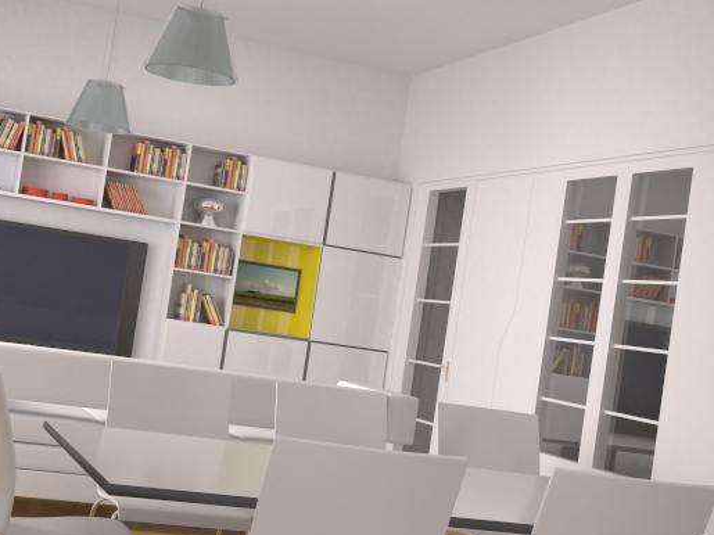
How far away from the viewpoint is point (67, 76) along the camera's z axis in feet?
33.1

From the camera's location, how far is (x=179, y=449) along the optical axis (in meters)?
3.83

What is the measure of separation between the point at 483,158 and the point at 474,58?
941 mm

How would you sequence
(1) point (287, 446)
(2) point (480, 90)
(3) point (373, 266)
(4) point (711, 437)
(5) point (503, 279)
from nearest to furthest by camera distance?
(1) point (287, 446) → (4) point (711, 437) → (5) point (503, 279) → (2) point (480, 90) → (3) point (373, 266)

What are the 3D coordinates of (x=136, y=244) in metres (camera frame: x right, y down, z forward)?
(-1.84, -0.19, 10.15)

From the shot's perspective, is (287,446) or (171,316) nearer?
(287,446)

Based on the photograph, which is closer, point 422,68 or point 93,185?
point 93,185

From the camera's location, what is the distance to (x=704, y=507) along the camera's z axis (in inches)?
122

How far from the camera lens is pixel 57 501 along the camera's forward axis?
6635 millimetres

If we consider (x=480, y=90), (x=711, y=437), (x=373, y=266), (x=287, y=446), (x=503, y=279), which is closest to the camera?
(x=287, y=446)

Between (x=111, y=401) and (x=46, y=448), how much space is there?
5.27ft

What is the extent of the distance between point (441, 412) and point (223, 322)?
5.46 meters

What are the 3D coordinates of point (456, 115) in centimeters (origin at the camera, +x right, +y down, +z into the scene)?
(82, -125, 1023)

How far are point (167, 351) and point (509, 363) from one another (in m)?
2.91

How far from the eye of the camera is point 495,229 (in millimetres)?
9305

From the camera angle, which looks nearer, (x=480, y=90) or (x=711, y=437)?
(x=711, y=437)

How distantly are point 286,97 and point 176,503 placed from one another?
692 cm

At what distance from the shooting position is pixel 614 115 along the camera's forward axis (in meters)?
8.04

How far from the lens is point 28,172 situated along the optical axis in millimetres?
9887

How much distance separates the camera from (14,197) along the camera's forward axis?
971cm

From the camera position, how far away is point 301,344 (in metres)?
10.5

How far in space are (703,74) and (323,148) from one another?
435 centimetres

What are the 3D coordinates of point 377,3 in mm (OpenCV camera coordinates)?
(146, -1897, 8868)
